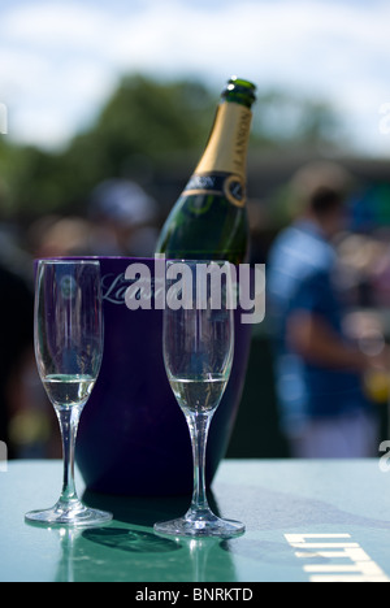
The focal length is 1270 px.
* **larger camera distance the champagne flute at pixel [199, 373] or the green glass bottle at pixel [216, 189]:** the green glass bottle
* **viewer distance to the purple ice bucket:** 100 centimetres
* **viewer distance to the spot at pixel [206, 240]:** 111 centimetres
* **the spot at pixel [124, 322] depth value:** 100 centimetres
